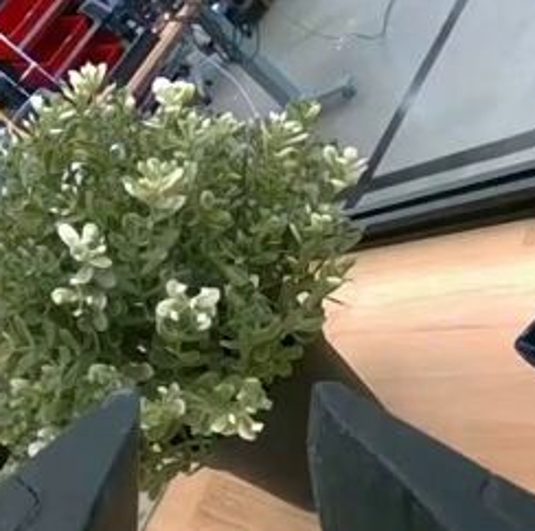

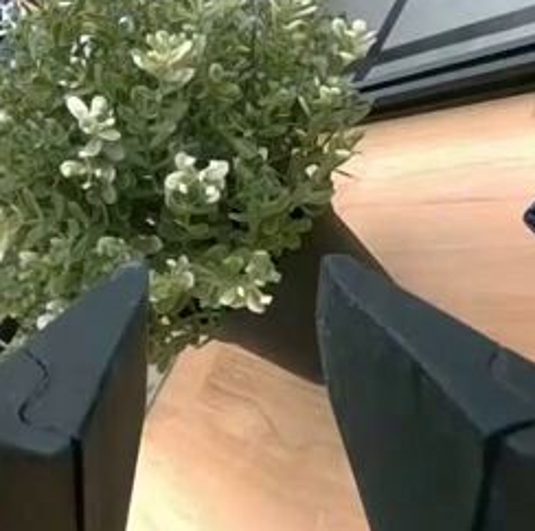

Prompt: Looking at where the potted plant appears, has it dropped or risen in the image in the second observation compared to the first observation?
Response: risen

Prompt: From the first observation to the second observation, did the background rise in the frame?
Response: yes

